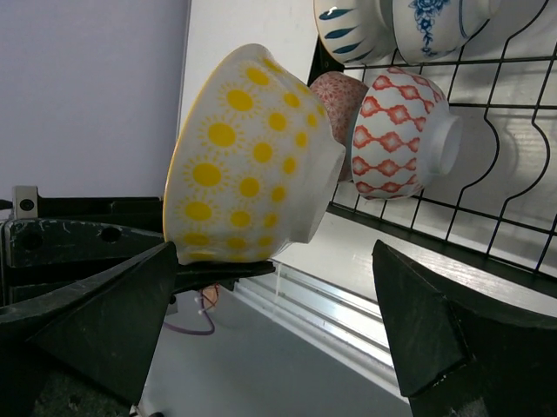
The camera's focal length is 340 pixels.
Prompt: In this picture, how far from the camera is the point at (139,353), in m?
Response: 0.113 meters

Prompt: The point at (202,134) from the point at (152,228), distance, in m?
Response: 0.098 meters

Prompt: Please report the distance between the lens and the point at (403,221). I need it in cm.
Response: 35.4 centimeters

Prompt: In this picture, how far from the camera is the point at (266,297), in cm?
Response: 53.7 centimeters

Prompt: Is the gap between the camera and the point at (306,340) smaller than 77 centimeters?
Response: yes

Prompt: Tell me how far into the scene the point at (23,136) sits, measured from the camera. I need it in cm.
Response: 69.0 centimeters

